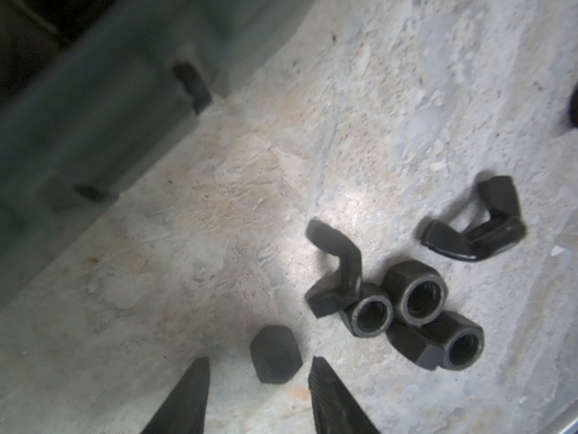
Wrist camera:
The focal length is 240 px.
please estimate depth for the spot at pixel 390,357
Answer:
I'd estimate 4.5 inches.
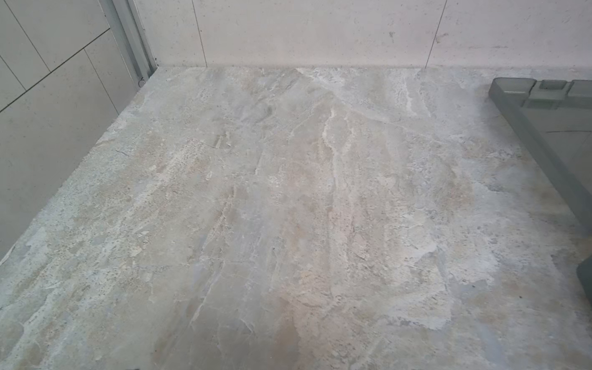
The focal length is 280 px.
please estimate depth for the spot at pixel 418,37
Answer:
I'd estimate 15.2 inches.
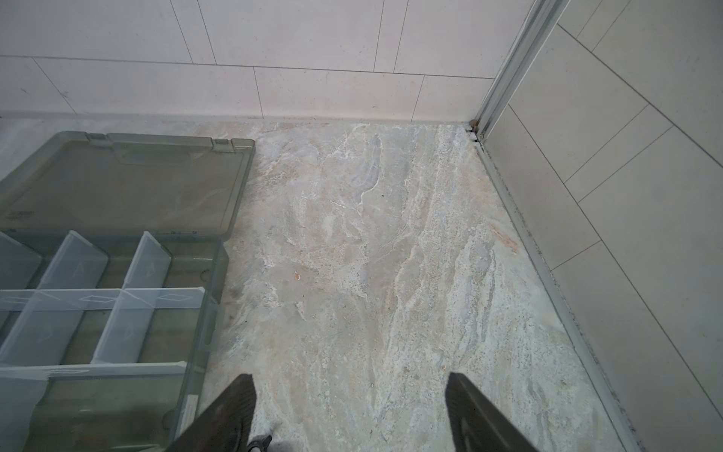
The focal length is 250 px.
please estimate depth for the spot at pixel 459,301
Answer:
I'd estimate 13.0 inches.
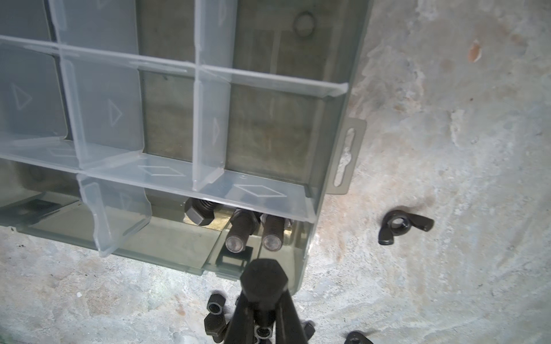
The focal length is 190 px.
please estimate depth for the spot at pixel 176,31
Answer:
I'd estimate 5.6 inches.
